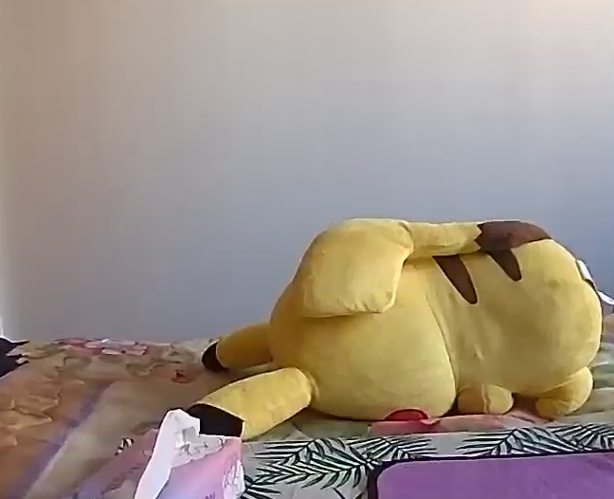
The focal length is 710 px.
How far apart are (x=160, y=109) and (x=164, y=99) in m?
0.029

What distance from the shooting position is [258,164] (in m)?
1.806

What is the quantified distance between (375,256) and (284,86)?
1.101 meters

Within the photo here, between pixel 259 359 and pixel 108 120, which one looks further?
pixel 108 120

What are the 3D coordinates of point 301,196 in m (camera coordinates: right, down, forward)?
(-0.015, -0.134, 1.804)

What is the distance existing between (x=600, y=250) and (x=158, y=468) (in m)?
1.528

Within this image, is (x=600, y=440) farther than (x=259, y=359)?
No

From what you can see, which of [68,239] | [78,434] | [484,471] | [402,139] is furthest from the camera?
[68,239]

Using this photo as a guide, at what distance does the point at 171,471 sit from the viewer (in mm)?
481

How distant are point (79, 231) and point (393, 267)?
4.401 ft

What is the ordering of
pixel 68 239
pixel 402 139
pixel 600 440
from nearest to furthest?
pixel 600 440, pixel 402 139, pixel 68 239

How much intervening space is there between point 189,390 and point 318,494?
37.3cm

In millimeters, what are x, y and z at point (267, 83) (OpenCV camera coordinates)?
(-107, -425, 1771)

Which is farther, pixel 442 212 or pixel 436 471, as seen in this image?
pixel 442 212

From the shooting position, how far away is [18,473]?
0.627m

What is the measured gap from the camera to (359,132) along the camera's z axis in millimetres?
1762

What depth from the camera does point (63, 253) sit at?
1.902 m

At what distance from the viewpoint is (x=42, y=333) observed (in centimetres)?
194.9

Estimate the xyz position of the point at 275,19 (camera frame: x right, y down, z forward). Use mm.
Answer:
(-94, -589, 1745)

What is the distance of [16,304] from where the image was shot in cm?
194.2

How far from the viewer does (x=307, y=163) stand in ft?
5.871

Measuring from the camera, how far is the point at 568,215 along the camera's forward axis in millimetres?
1721

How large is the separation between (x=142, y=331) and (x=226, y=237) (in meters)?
0.356
